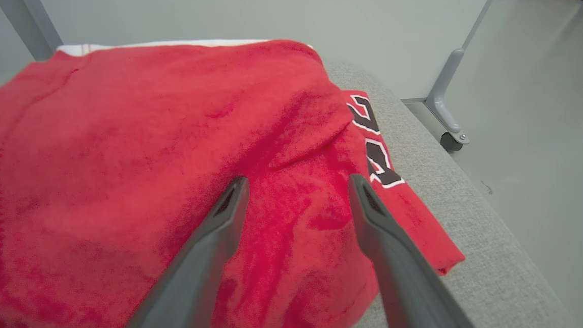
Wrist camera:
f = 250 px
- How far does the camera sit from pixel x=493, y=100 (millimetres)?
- 987 millimeters
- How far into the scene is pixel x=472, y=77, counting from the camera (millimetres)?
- 1079 millimeters
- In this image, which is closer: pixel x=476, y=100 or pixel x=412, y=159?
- Pixel x=412, y=159
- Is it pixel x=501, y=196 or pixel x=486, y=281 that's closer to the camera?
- Pixel x=486, y=281
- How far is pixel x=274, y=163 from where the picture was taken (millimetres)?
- 130 millimeters
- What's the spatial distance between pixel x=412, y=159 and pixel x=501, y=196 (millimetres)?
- 690 millimeters
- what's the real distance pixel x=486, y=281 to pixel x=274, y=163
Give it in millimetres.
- 144 millimeters
